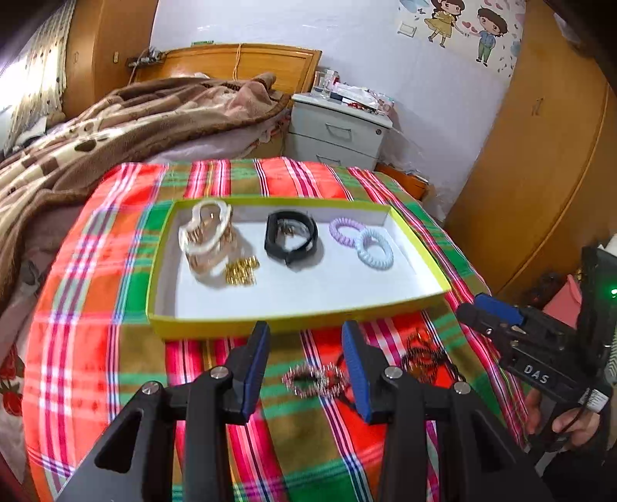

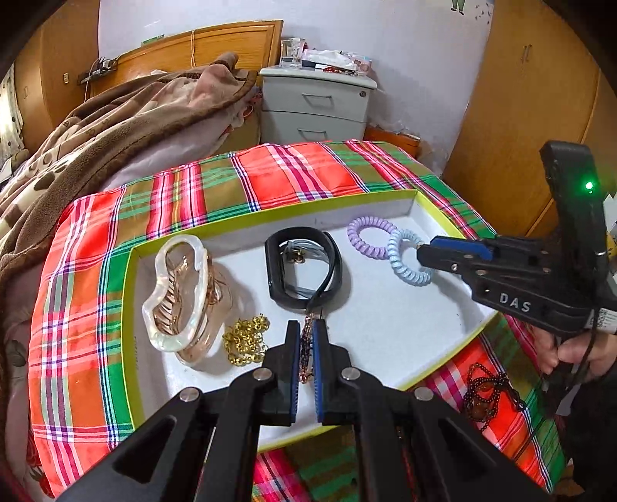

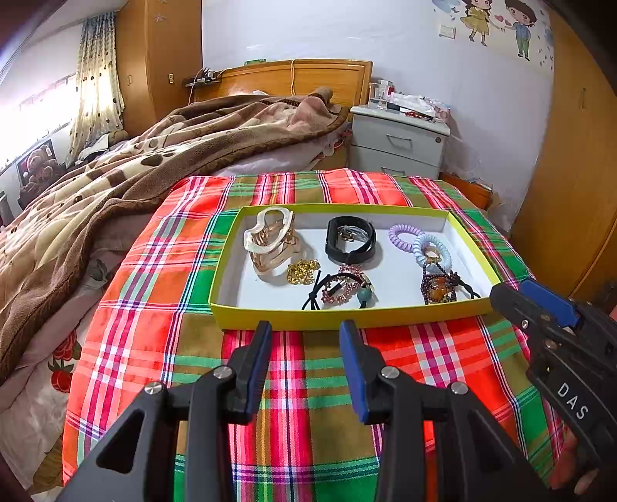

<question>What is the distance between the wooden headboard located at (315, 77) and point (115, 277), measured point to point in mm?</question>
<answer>Roughly 1408 mm.</answer>
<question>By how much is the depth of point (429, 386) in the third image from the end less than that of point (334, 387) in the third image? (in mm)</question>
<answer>86 mm.</answer>
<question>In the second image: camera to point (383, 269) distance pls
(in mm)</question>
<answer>Roughly 193 mm.</answer>
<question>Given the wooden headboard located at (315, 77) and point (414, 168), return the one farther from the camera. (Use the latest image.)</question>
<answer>The wooden headboard located at (315, 77).</answer>
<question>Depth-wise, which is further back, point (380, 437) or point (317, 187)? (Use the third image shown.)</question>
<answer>Point (317, 187).</answer>
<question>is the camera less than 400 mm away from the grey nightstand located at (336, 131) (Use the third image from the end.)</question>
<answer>No.</answer>
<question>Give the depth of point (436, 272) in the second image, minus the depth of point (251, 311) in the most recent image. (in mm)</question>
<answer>30 mm.</answer>
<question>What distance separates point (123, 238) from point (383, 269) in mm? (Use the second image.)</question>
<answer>Roughly 252 mm.</answer>
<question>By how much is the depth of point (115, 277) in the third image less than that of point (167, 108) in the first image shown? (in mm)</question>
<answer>479 mm.</answer>
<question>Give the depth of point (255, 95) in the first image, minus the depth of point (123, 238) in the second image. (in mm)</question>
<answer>528 mm.</answer>
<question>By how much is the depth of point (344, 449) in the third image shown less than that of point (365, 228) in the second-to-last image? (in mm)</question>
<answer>97 mm.</answer>
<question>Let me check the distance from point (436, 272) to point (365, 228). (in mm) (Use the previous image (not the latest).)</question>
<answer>Roughly 80 mm.</answer>
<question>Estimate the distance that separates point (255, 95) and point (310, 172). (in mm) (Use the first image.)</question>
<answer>Roughly 620 mm.</answer>
